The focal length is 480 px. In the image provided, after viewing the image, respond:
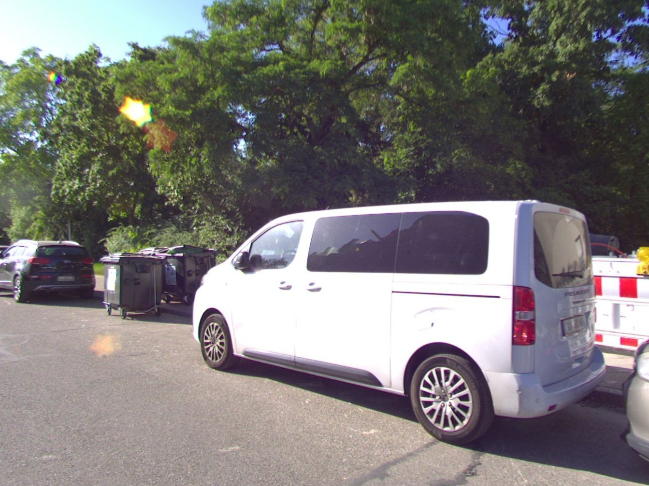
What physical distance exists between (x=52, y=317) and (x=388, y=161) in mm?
16949

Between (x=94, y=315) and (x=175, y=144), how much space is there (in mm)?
4949

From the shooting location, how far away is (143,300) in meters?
10.5

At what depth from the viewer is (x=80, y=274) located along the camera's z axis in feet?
44.4

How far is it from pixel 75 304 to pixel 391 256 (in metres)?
11.5

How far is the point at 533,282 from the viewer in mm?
3345

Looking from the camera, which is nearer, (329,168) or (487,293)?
(487,293)

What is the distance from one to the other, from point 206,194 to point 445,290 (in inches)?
486

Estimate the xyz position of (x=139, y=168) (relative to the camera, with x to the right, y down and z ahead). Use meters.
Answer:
(-7.19, -2.84, 19.31)

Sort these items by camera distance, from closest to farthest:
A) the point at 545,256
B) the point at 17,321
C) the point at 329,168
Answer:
the point at 545,256 < the point at 17,321 < the point at 329,168

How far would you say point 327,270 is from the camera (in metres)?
4.65

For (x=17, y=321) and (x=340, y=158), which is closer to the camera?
(x=17, y=321)

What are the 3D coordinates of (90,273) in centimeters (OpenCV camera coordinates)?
(-645, 82, 1377)

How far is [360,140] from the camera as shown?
43.4ft

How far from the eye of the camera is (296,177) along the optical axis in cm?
1208

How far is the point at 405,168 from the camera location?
63.7 feet

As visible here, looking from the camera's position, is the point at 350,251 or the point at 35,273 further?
the point at 35,273

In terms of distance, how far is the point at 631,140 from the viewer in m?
21.3

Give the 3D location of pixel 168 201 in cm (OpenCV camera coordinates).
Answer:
(-608, -159, 1933)

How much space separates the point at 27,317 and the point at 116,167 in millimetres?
10041

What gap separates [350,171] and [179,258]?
491cm

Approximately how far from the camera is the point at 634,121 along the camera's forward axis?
21.5 meters

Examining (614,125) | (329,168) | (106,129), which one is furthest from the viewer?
(614,125)
